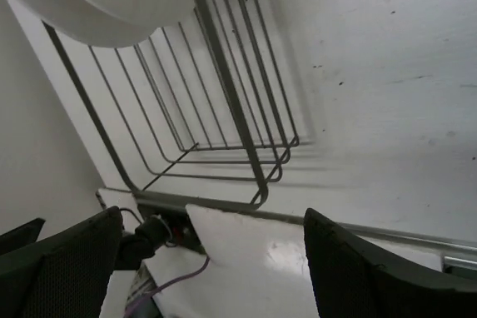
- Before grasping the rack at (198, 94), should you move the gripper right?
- nope
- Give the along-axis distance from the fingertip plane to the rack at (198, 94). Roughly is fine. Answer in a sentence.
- The approach-axis offset between the TCP and the rack at (198, 94) is 0.28 meters.
